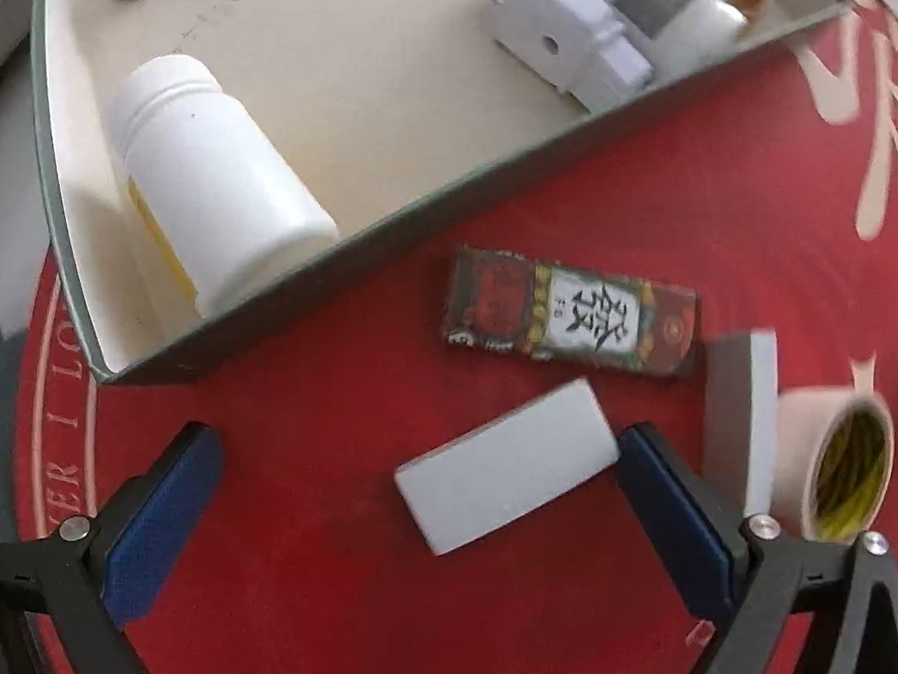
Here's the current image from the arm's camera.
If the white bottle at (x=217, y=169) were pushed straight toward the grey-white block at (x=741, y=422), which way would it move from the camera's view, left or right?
right

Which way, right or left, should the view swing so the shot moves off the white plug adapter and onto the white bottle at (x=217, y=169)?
left

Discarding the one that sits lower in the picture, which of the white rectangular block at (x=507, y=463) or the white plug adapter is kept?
the white plug adapter

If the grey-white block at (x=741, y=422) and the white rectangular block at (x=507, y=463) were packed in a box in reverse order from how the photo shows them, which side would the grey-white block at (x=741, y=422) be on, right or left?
left

